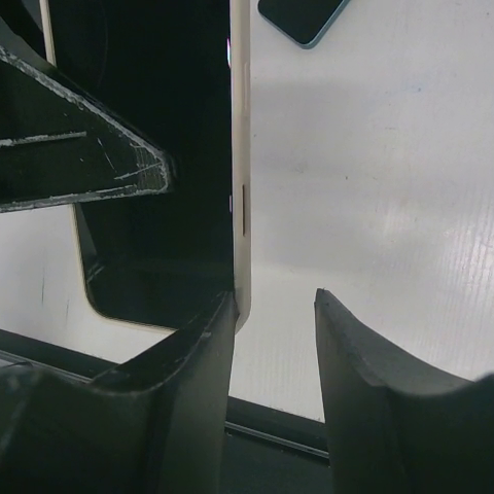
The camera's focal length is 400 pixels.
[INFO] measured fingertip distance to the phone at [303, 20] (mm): 300
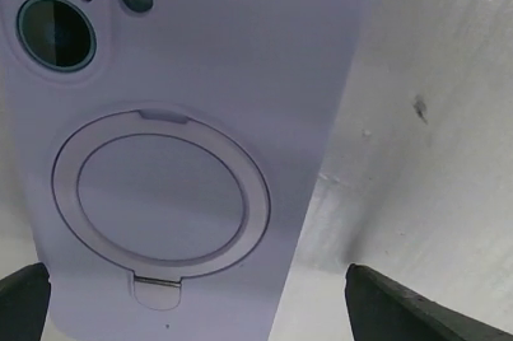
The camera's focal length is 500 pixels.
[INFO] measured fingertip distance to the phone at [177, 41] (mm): 73
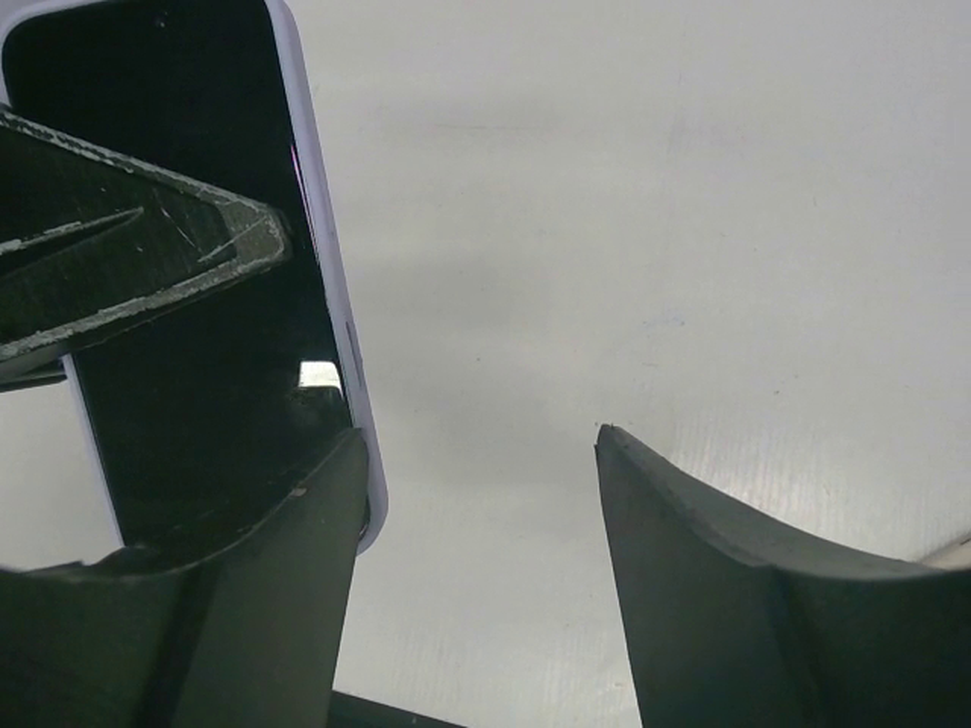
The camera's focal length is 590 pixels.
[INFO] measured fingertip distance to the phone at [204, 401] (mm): 71
